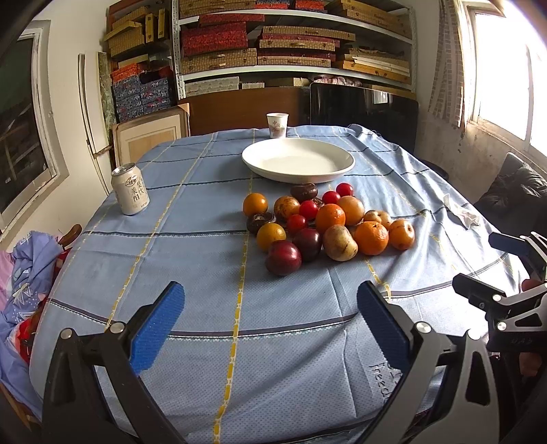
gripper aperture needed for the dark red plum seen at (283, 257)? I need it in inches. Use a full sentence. Width-wise, the dark red plum seen at (283, 257) comes in at 1.6 inches.
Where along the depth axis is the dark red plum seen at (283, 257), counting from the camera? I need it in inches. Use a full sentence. The dark red plum seen at (283, 257) has a depth from the camera of 8.9 inches.
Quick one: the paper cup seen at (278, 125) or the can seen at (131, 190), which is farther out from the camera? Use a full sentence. Comparing the can seen at (131, 190) with the paper cup seen at (278, 125), the object at greater depth is the paper cup.
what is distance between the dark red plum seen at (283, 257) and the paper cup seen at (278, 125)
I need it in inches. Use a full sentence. Going straight from the dark red plum seen at (283, 257) to the paper cup seen at (278, 125) covers 21.9 inches.
